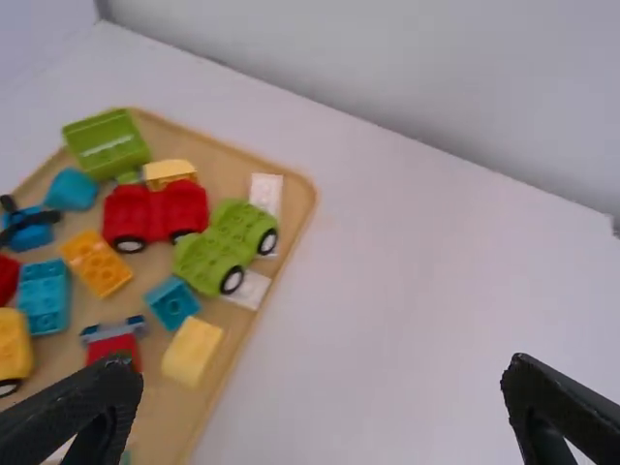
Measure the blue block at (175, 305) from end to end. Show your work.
Real size ≈ 3.3 cm
Endpoints: (160, 286), (184, 317)
Size in the image = √((184 - 160)² + (317 - 286)²) = 39 px
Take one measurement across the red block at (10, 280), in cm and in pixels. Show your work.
Real size ≈ 3.5 cm
Endpoints: (10, 259), (10, 299)
Size in the image = 299 - 259 = 40 px
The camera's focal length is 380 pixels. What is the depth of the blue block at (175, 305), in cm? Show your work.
Depth = focal length × real size / size in the image = 380 × 3.3 / 39 = 32.2 cm
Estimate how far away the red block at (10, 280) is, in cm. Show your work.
Depth = focal length × real size / size in the image = 380 × 3.5 / 40 = 33.2 cm
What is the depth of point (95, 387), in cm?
7.6
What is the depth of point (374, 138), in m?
0.47
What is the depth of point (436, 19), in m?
0.38
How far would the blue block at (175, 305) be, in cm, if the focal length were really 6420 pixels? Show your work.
Depth = focal length × real size / size in the image = 6420 × 3.3 / 39 = 543.2 cm
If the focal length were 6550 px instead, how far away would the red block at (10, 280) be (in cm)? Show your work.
Depth = focal length × real size / size in the image = 6550 × 3.5 / 40 = 573.1 cm
